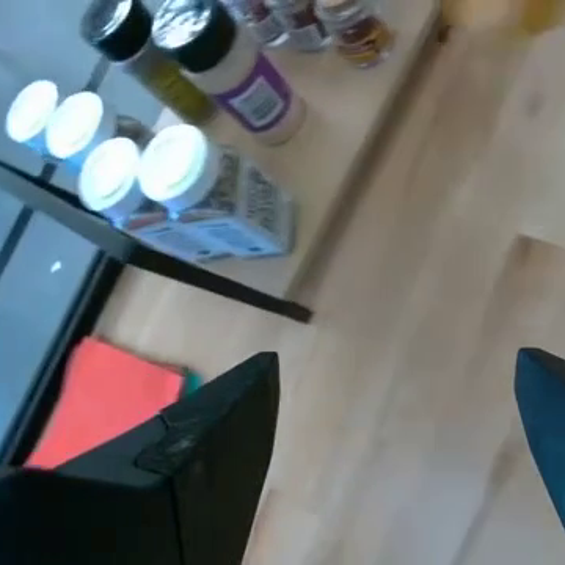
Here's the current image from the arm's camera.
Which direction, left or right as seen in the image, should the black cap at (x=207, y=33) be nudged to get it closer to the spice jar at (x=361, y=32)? right
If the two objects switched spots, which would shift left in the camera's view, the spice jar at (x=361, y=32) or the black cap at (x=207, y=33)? the spice jar
